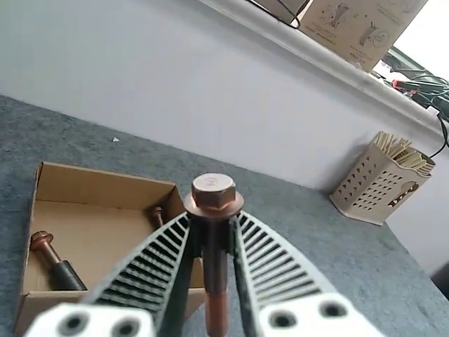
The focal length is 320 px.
Operator: farther from camera: the bolt or the beige perforated holder? Answer in JSON.
Robot: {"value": "beige perforated holder"}
Operator: Judging by the image, how wide do you think the beige perforated holder is, in metres? Answer in JSON.
Robot: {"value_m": 0.137}
